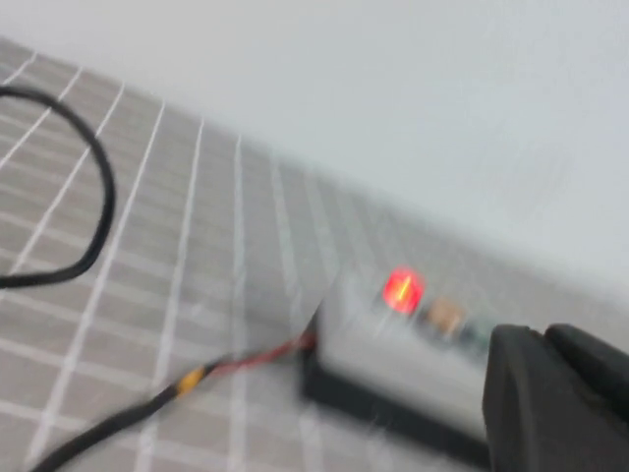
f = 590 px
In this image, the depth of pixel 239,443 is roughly 0.334 m.
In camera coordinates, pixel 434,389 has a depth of 0.374 m.
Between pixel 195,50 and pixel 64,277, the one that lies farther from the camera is pixel 195,50.
